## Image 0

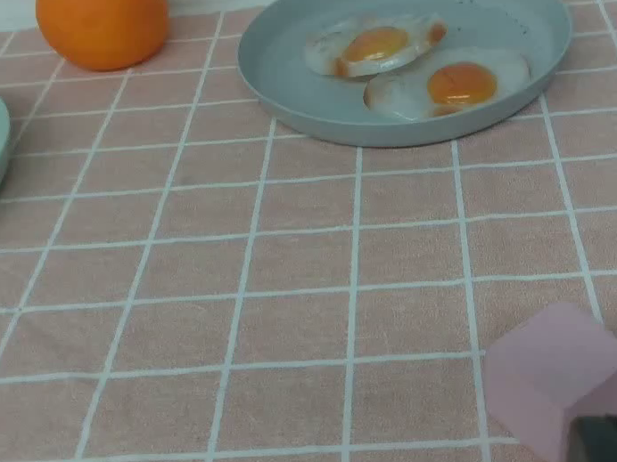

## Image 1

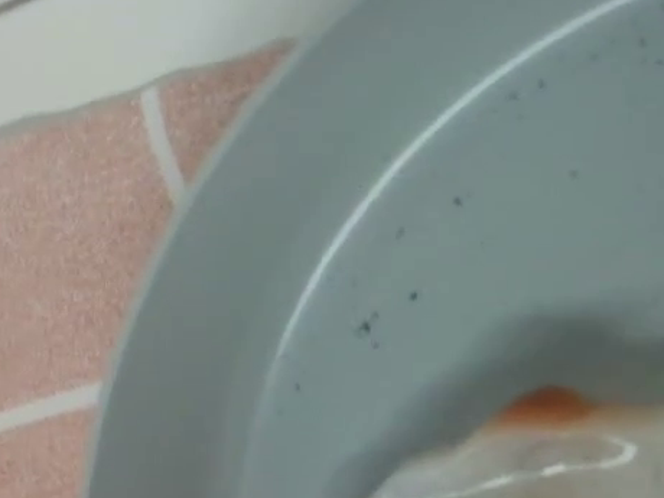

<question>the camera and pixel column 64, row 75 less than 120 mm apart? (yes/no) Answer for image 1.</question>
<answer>no</answer>
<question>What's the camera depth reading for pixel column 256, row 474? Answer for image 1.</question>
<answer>Pixel column 256, row 474 lies at roughly 171 mm from the camera.</answer>
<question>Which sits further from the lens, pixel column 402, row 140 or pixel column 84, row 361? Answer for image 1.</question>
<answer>Comparing pixel column 402, row 140 and pixel column 84, row 361, the more distant object is pixel column 84, row 361.</answer>
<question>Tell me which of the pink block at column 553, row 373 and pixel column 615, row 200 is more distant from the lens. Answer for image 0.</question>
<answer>Of the pink block at column 553, row 373 and pixel column 615, row 200, the camera is farther from pixel column 615, row 200.</answer>
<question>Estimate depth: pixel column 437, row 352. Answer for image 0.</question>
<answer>The estimated depth of pixel column 437, row 352 from the camera is 321 mm.</answer>
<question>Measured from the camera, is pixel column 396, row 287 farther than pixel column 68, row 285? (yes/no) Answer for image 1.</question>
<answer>no</answer>
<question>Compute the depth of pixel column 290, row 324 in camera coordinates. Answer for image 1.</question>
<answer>Looking through the camera, pixel column 290, row 324 is about 167 mm away.</answer>
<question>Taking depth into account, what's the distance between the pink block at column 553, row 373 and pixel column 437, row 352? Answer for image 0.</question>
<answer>As the crow flies, the pink block at column 553, row 373 to pixel column 437, row 352 is 67 mm.</answer>
